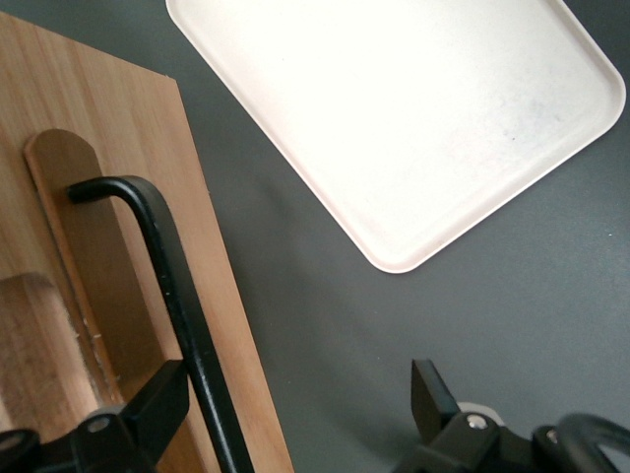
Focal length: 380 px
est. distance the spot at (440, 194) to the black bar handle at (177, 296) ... 30.0 centimetres
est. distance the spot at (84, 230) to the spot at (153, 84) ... 12.3 centimetres
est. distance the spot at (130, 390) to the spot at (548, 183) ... 37.3 centimetres
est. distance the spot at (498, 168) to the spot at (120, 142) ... 32.1 centimetres
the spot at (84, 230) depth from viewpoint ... 14.8 centimetres
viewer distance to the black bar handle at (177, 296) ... 13.9 centimetres
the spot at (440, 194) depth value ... 37.6 centimetres
